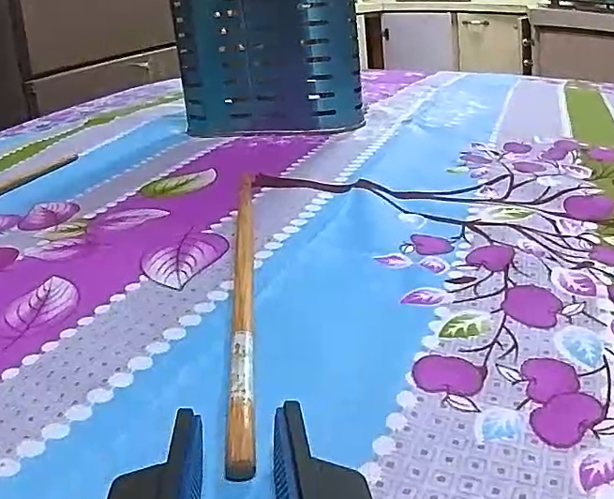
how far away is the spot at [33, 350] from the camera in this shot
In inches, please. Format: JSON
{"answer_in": 6.9}
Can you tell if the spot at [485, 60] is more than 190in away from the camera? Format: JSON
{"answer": false}
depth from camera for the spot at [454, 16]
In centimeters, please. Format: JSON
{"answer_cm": 276.8}
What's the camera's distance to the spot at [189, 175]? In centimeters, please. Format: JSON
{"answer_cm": 34.8}
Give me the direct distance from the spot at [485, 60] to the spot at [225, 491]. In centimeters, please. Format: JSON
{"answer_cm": 298.1}
